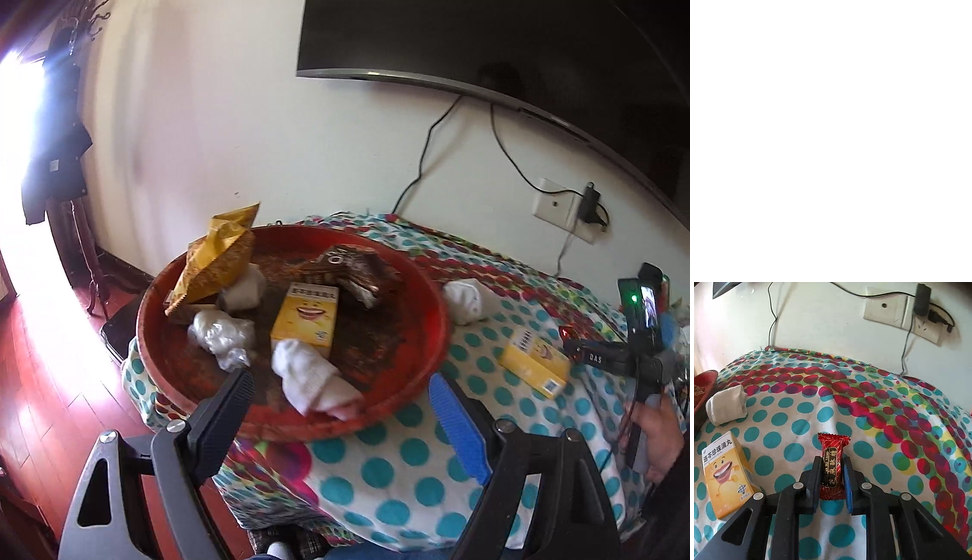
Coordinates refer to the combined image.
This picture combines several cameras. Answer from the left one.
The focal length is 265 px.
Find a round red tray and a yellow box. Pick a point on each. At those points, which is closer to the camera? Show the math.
Round red tray: at (435, 302), depth ≈ 26.9 cm
Yellow box: at (306, 319), depth ≈ 23.7 cm
Depths: 23.7 < 26.9
Answer: yellow box
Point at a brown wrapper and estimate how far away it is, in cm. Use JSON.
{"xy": [354, 272], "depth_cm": 25.2}
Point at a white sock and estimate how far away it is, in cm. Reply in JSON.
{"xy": [315, 381], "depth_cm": 17.5}
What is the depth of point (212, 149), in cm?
62.8
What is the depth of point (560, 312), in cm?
34.9
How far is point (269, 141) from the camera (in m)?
0.56
